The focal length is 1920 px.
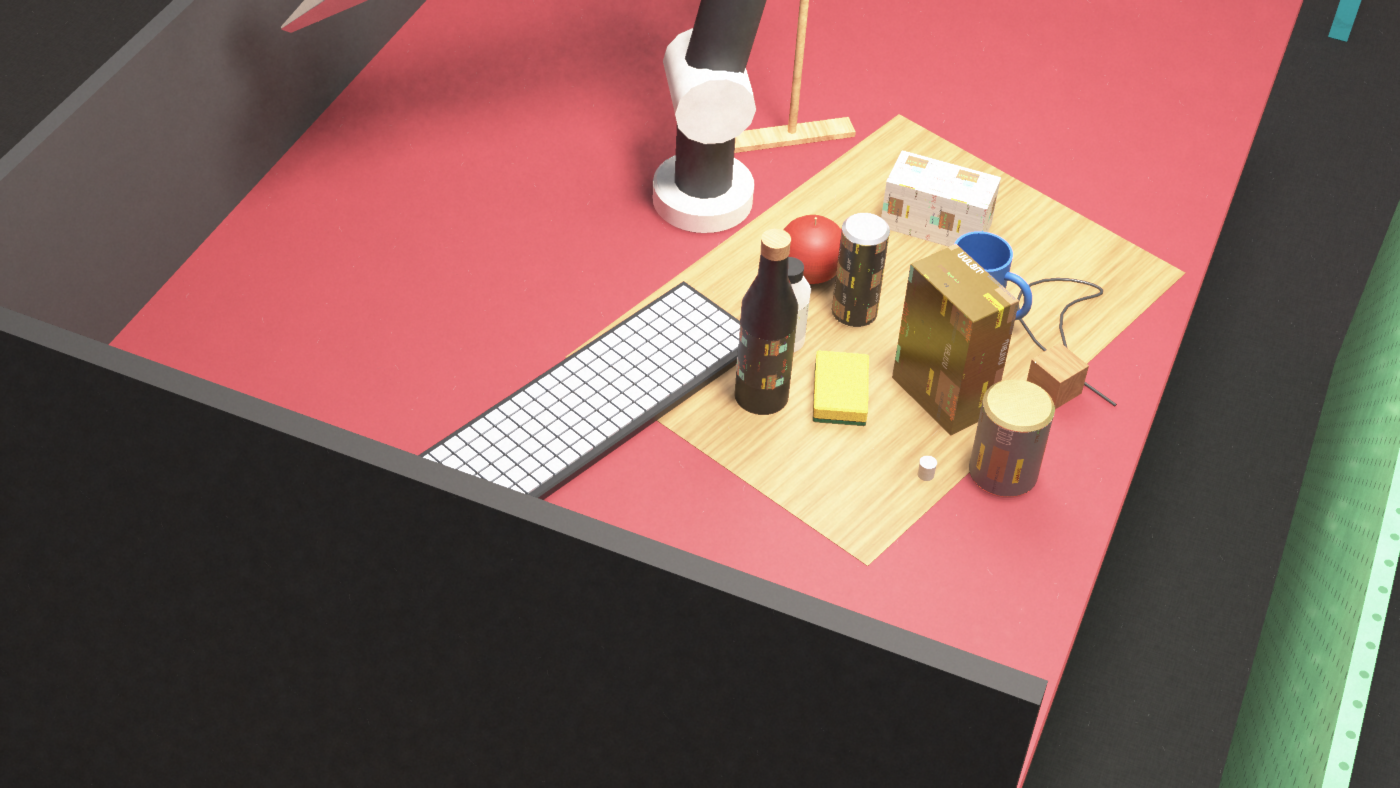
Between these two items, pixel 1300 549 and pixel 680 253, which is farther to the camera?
pixel 1300 549

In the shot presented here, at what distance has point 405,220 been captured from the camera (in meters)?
2.29

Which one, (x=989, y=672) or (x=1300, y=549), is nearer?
(x=989, y=672)

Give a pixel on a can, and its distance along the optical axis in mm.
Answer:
(1011, 437), 1957 mm

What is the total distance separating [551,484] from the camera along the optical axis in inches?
78.60

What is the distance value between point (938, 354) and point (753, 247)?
0.34 meters

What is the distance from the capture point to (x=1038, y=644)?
74.73 inches

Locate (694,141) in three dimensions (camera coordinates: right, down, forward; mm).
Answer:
(-6, -293, 2230)

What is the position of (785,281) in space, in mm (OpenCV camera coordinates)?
(88, -116, 1980)

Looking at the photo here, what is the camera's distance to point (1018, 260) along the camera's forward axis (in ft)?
7.50

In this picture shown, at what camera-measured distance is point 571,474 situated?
2.01 meters

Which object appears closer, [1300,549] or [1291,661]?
[1291,661]

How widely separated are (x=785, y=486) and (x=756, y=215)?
435mm

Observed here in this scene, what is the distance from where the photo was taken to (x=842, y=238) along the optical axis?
211.8 cm

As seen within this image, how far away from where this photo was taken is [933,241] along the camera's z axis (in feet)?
7.55

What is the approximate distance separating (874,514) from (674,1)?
93.5 cm

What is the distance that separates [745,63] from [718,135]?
0.292 feet

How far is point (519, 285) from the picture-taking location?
2224mm
